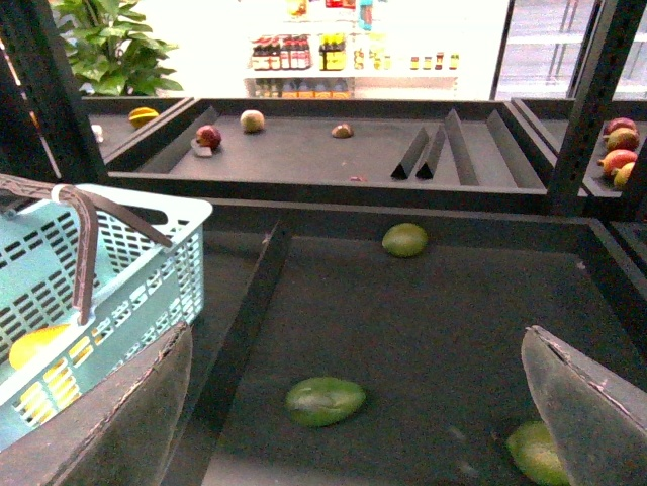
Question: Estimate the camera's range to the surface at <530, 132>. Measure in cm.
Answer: 109.7

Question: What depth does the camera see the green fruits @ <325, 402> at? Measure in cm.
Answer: 49.8

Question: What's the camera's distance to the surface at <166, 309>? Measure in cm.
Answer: 55.1

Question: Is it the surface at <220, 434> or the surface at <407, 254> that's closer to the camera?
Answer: surface at <220, 434>

